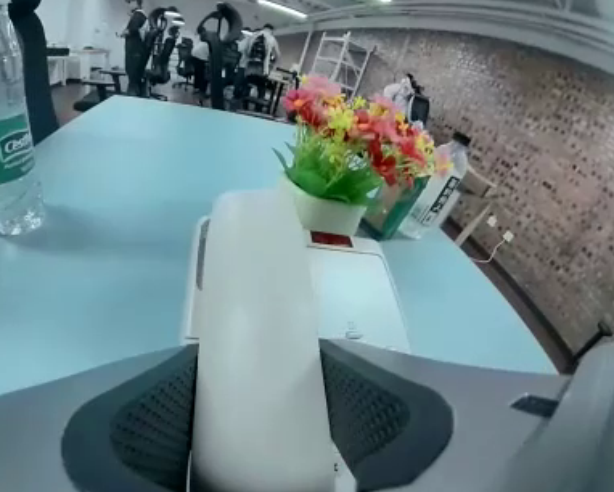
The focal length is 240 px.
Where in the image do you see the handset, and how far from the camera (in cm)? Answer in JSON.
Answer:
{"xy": [257, 344], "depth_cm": 10.0}

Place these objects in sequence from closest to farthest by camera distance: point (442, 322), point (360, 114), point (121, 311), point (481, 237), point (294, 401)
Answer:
point (294, 401)
point (121, 311)
point (360, 114)
point (442, 322)
point (481, 237)

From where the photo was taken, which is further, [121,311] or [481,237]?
[481,237]

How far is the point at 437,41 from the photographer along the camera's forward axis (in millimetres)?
2737

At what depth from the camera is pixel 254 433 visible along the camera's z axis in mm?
82

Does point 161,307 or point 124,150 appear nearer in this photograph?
point 161,307

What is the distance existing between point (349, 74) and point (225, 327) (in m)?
5.285

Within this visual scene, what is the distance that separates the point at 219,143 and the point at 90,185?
0.970 ft

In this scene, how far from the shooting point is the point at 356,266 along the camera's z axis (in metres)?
0.195

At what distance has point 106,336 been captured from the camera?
0.133m

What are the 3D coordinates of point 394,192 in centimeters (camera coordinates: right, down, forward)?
(12.9, -7.7, 34.9)

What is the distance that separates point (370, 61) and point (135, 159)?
4.963m

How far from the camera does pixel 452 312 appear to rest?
0.328 metres

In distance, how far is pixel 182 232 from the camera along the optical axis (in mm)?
238

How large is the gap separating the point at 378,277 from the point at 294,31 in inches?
254.37

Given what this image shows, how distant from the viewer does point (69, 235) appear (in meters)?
0.172

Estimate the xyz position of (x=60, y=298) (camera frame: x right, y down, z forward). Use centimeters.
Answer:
(-19.0, 4.7, 13.1)

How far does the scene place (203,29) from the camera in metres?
0.700
